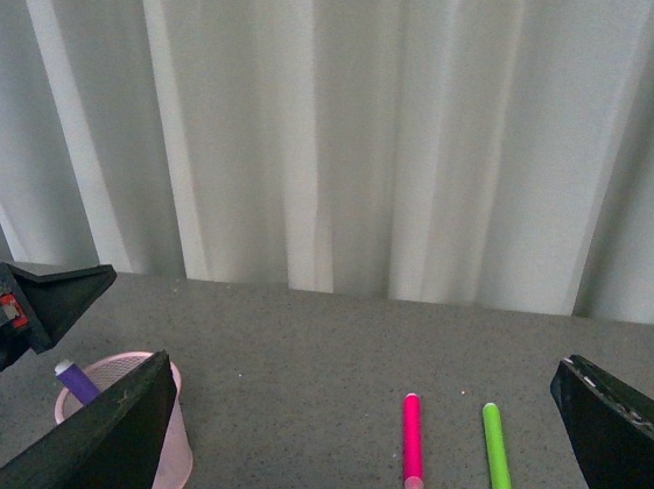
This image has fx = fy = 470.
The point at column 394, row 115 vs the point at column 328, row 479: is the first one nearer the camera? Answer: no
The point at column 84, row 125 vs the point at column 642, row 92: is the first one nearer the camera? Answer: no
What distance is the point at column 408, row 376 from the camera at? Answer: 50.2 cm
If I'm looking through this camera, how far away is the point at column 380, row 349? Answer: 54.3 cm
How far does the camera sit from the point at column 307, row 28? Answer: 48.8 cm
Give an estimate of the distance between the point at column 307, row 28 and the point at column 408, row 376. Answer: 38.5 cm
